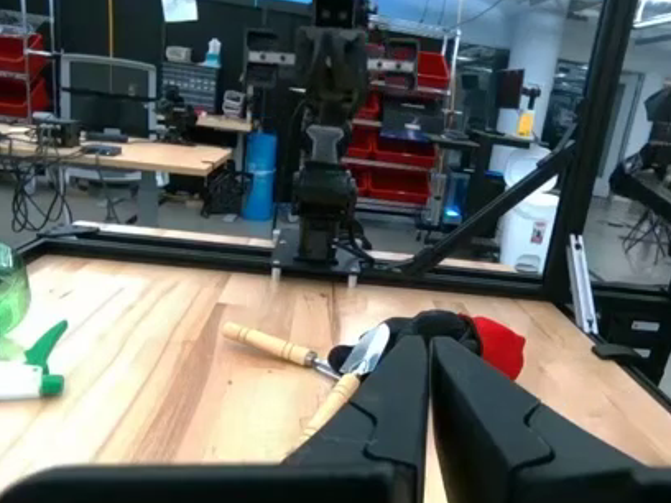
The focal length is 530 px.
Q: distance between the tools @ 277,346 and the surface at 45,87?

Between the tools @ 277,346 and the surface at 45,87, the distance is 5.11 m.

If I'm looking through this camera, how far away is the surface at 489,109?

The surface at 489,109 lies at roughly 4.63 m from the camera.

Length of the straight line joining the surface at 178,415 and the surface at 138,321?

The 3D distance between the surface at 178,415 and the surface at 138,321 comes to 0.18 m.

What's the distance to the tools @ 277,346 from the camera position?

Judging by eye, the tools @ 277,346 are 0.52 m from the camera.

Compare the depth of the surface at 178,415 and the surface at 2,86; which is closer to the camera?

The nearer to the camera, of the surface at 178,415 and the surface at 2,86, is the surface at 178,415.

